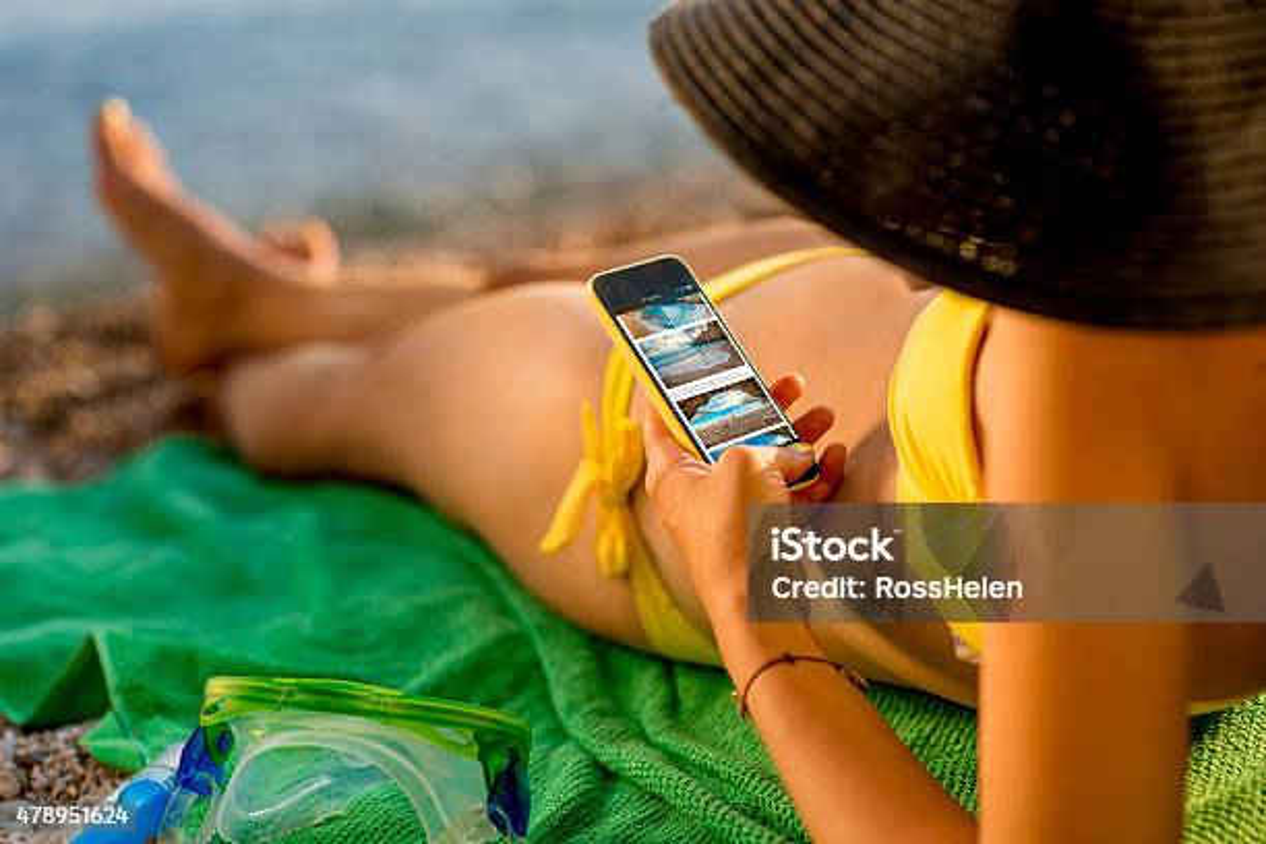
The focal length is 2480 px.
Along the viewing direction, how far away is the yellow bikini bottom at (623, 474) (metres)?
The camera is 1.204m from the yellow bikini bottom at (623, 474).

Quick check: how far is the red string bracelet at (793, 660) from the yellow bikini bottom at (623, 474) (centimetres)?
About 22.4cm, straight-line.

